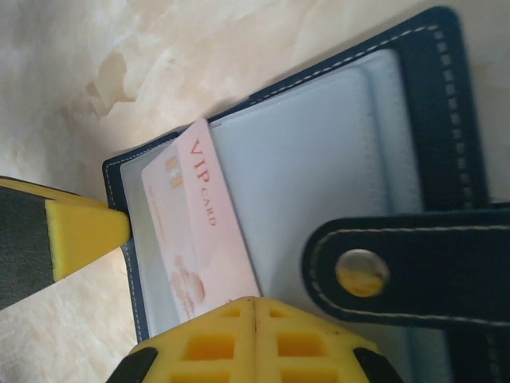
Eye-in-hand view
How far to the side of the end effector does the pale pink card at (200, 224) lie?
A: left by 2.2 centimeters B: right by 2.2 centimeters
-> A
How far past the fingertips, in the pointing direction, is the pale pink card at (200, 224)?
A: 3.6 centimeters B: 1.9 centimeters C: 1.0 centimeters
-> A
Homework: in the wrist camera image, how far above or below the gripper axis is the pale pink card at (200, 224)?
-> Up by 0.9 centimeters
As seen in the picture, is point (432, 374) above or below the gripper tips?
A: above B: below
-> B
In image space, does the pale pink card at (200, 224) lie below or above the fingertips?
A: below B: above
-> B
